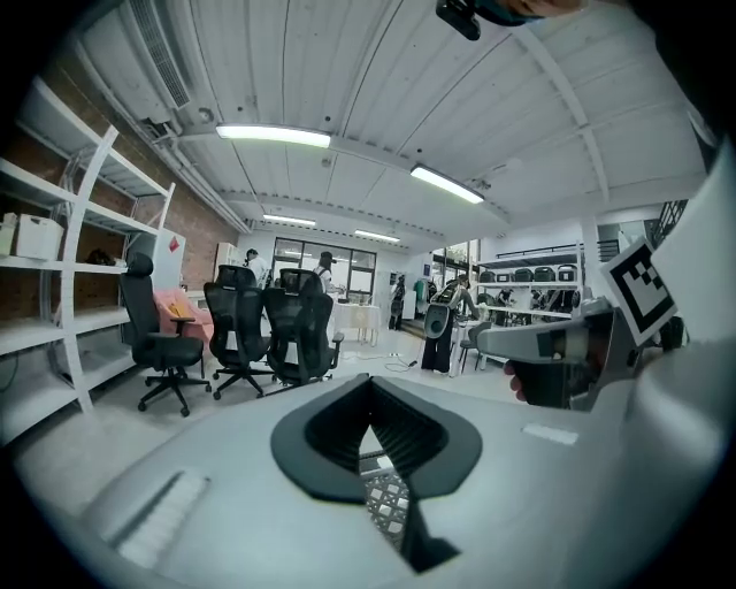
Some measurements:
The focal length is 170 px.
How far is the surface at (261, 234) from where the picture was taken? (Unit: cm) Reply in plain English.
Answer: The camera is separated from the surface at (261, 234) by 433.0 centimeters.
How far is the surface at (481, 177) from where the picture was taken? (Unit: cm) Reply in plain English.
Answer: The camera is separated from the surface at (481, 177) by 203.6 centimeters.
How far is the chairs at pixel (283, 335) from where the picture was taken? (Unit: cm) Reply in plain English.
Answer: The camera is separated from the chairs at pixel (283, 335) by 115.6 centimeters.
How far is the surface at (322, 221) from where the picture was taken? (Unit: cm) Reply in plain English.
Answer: The camera is separated from the surface at (322, 221) by 437.2 centimeters.
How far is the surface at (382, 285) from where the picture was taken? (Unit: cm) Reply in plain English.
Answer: The camera is separated from the surface at (382, 285) by 491.0 centimeters.
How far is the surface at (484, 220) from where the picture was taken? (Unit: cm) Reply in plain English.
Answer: The camera is separated from the surface at (484, 220) by 322.9 centimeters.
